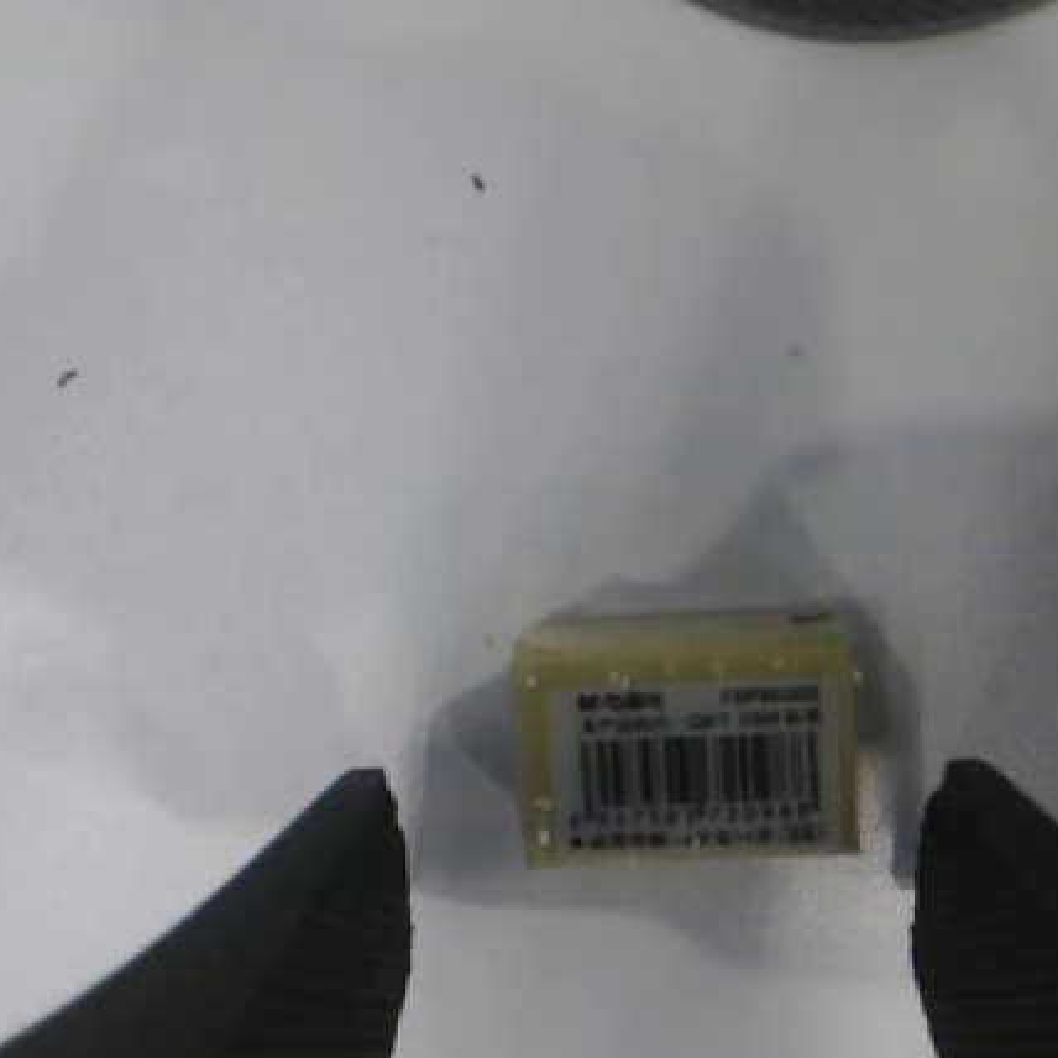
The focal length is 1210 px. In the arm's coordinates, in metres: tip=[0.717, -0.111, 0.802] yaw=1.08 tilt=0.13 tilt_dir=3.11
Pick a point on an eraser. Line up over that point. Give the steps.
Eraser: pixel (690, 755)
Spot straight below the gripper: (653, 800)
Offset right in the image ≈ 0.004 m
Offset up in the image ≈ 0.009 m
Image right, in the arm's axes = (cos(yaw), sin(yaw)) = (cos(1.08), sin(1.08)) = (0.471, 0.882)
Image up, in the arm's axes = (-sin(yaw), cos(yaw)) = (-0.882, 0.471)
Move = offset right · image right + offset up · image up = 0.004 · (0.471, 0.882) + 0.009 · (-0.882, 0.471) = (-0.006, 0.008) m
New position = tip + move = (0.717, -0.111) + (-0.006, 0.008) = (0.711, -0.103) m
Distance to move = √((-0.006)² + 0.008²) = 0.010 m
Lined up to begin with (within 0.02 m)? 0.010 < 0.02, so yes
